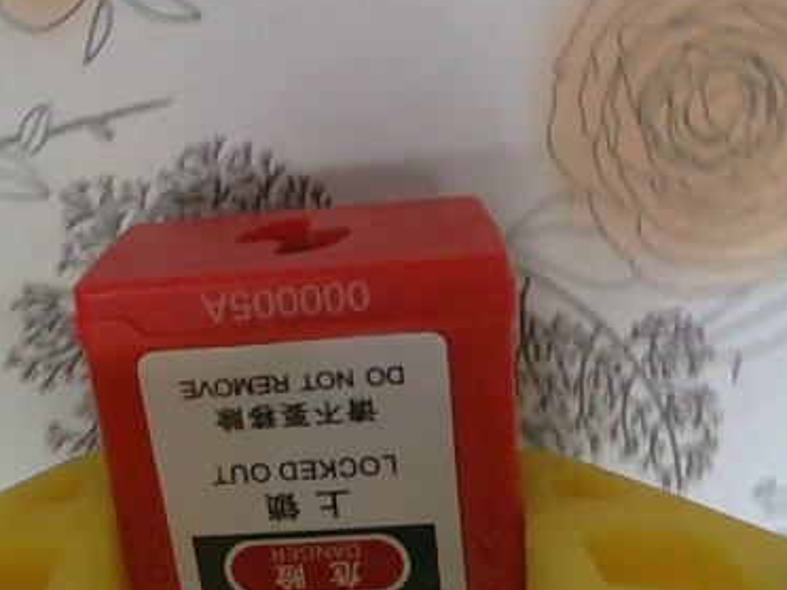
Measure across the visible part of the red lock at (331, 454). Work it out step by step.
Actual span ≈ 3.7 cm
Edge pixels: (111, 474), (515, 439)
Span in pixels = √((515 - 111)² + (474 - 439)²) = 406 px
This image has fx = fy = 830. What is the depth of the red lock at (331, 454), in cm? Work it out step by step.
Distance from the camera = focal length × actual span / span in pixels = 830 × 3.7 / 406 = 7.6 cm
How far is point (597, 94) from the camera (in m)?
0.091
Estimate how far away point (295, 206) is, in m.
0.096
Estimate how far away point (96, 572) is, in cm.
6.9
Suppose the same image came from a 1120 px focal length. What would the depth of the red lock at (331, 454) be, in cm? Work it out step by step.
Distance from the camera = focal length × actual span / span in pixels = 1120 × 3.7 / 406 = 10.2 cm
